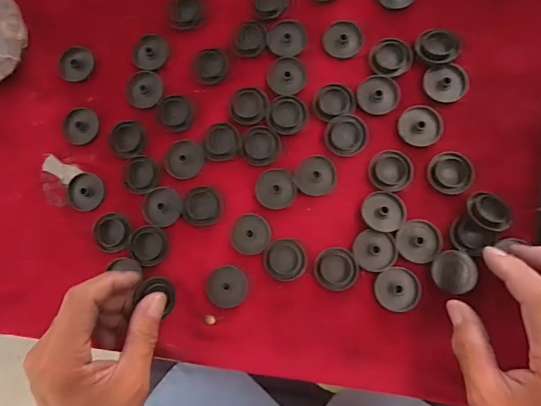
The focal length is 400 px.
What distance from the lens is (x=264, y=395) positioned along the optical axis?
465mm

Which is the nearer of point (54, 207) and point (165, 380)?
point (54, 207)

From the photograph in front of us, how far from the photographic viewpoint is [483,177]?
13.17 inches

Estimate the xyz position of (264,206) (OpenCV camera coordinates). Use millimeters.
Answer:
(-5, 3, 334)

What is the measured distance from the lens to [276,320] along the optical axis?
0.322 m

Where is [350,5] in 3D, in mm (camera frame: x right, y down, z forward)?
(69, -170, 356)

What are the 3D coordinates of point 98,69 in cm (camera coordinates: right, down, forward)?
(-15.6, -12.0, 35.3)

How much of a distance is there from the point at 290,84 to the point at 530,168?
0.657 ft

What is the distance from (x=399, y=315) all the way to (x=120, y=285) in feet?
0.694

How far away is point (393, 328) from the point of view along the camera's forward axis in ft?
1.059

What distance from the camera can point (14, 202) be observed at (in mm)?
338

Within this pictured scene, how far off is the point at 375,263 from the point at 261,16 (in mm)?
230

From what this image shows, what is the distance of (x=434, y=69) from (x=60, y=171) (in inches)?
12.91

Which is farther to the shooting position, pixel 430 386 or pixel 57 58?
pixel 57 58

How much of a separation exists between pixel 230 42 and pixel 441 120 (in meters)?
0.188

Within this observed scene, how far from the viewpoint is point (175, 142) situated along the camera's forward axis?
33.7cm

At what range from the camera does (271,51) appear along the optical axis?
1.143ft

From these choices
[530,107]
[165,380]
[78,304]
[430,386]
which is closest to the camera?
[78,304]

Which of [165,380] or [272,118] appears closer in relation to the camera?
[272,118]

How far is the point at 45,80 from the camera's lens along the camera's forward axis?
0.349m

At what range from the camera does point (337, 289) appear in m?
0.326

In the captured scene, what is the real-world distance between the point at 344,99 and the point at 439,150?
8.6cm

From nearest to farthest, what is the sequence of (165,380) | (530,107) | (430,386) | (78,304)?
(78,304)
(430,386)
(530,107)
(165,380)
